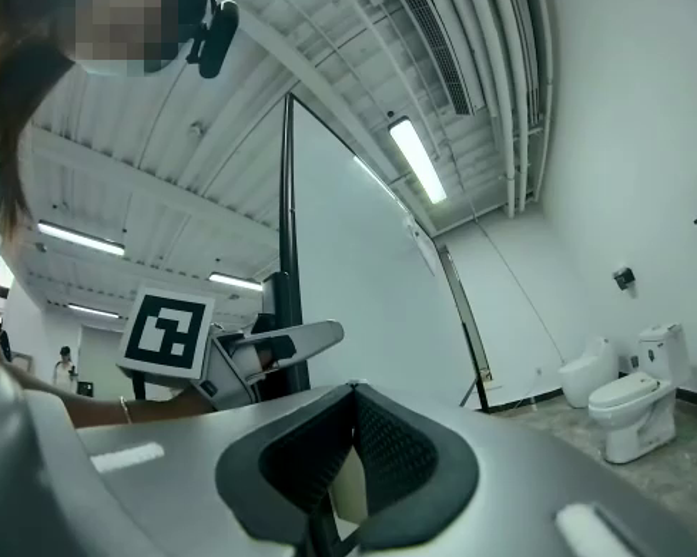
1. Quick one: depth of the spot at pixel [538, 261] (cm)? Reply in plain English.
It's about 214 cm away.
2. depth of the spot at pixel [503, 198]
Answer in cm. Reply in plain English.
240 cm from the camera.
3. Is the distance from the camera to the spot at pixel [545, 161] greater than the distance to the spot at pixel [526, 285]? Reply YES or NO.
NO
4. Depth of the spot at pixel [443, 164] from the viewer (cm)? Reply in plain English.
Close to 201 cm.
